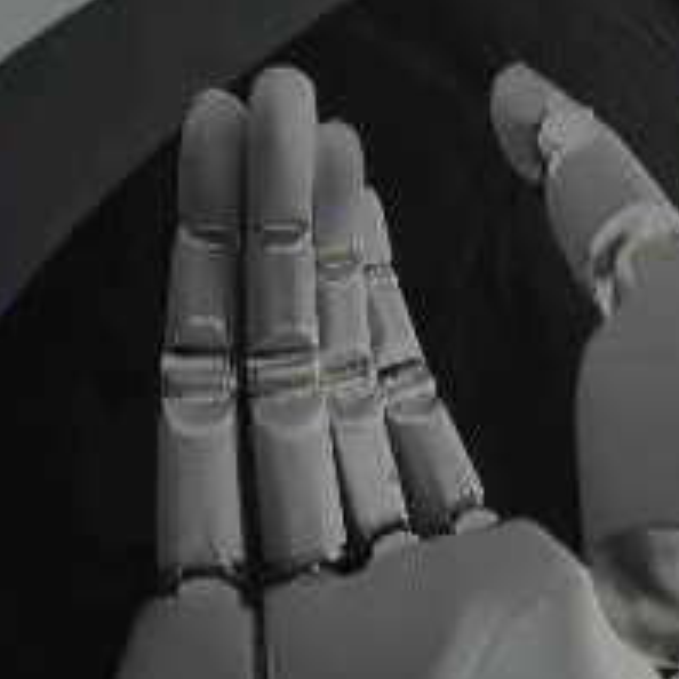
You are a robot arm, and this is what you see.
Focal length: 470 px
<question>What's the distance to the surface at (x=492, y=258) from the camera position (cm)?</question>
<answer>70 centimetres.</answer>
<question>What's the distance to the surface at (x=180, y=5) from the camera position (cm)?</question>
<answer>18 centimetres.</answer>
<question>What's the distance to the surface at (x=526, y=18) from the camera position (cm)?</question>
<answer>87 centimetres.</answer>
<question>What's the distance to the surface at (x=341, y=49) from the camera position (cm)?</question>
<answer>68 centimetres.</answer>
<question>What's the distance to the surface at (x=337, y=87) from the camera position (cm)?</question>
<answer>66 centimetres.</answer>
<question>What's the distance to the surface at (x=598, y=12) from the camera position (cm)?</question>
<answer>101 centimetres.</answer>
